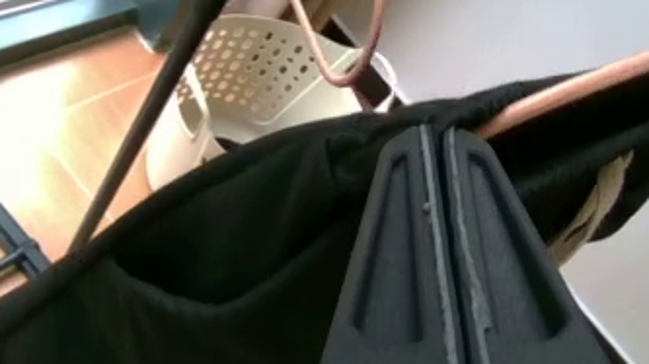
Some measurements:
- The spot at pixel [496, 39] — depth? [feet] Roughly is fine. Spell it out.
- Five feet.
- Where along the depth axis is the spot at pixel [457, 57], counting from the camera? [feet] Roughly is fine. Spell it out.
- Five feet.
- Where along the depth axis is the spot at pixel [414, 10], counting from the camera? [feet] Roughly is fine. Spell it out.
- Five feet.
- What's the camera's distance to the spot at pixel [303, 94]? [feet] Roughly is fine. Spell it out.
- Five feet.
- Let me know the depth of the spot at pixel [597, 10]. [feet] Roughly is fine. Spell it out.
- Four feet.
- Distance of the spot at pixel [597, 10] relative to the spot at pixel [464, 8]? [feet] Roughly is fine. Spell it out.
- One foot.
